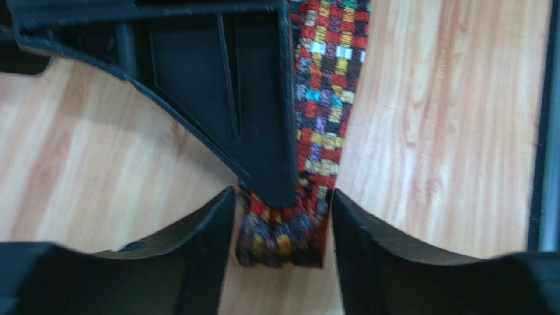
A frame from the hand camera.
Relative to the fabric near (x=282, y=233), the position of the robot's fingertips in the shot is higher.
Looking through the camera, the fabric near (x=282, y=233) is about 13.3 cm away.
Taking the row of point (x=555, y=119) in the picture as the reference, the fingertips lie below it.
